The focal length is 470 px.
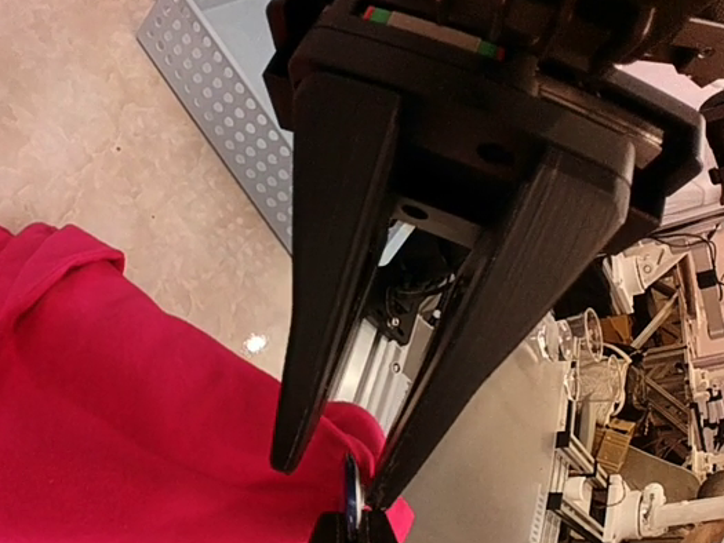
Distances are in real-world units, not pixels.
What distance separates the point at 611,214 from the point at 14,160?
33.8 cm

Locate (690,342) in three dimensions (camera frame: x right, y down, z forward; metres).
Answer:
(2.342, 0.489, 2.869)

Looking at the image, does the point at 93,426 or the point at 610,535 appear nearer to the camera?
the point at 93,426

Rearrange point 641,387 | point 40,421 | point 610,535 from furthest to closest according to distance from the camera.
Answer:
1. point 641,387
2. point 610,535
3. point 40,421

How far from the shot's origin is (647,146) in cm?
8.6

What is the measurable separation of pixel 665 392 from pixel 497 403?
112.53 inches

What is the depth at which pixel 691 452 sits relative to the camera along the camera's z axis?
7.172 ft

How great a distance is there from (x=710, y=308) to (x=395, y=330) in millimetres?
550

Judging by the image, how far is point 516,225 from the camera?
0.08 metres

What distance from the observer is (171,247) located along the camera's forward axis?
13.42 inches

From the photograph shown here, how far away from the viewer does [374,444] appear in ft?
0.41

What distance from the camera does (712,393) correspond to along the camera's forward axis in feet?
8.23

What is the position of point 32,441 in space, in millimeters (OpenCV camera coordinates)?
(-101, 52, 118)

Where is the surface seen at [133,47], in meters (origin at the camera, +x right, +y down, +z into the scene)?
(-0.191, -0.191, 0.347)

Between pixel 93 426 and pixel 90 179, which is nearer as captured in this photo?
pixel 93 426

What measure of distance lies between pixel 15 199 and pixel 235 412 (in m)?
0.24

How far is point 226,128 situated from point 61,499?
12.39 inches

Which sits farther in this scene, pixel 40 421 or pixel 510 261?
pixel 40 421

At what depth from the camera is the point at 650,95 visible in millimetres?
83

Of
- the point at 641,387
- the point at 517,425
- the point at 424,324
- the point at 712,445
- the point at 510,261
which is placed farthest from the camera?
the point at 712,445

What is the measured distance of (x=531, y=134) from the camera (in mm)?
79

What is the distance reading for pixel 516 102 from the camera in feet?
0.27

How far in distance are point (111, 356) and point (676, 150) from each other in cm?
17.3
